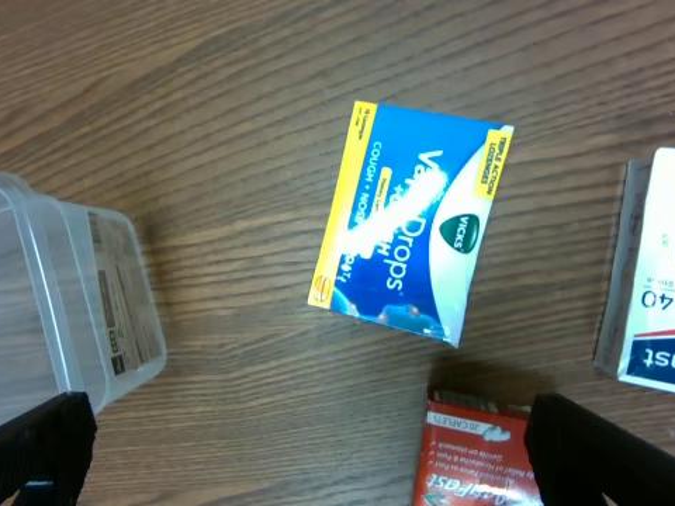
Find which of the spot at (x=26, y=290) and the red box at (x=477, y=450) lies farther from the camera.

The spot at (x=26, y=290)

Find which of the spot at (x=639, y=269) and the spot at (x=487, y=280) lies farther from the camera.

The spot at (x=487, y=280)

Find which of the spot at (x=571, y=183) and the spot at (x=14, y=406) lies farther from the camera.

The spot at (x=14, y=406)

